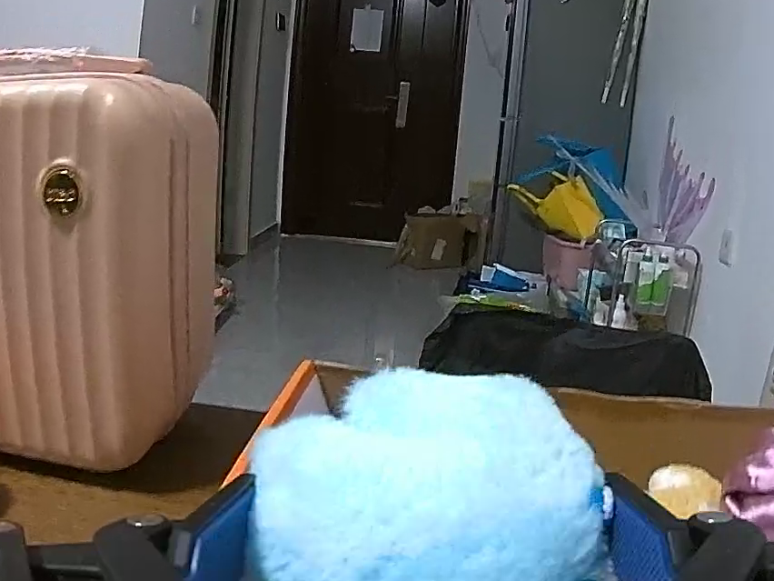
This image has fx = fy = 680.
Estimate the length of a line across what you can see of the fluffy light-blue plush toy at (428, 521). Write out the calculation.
Actual span ≈ 7.0 cm
Endpoints: (252, 508), (608, 536)
Span in pixels = sqrt((608 - 252)^2 + (536 - 508)^2) = 357 px
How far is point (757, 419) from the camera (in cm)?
40.9
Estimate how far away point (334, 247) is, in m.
4.461
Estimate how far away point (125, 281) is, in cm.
33.3
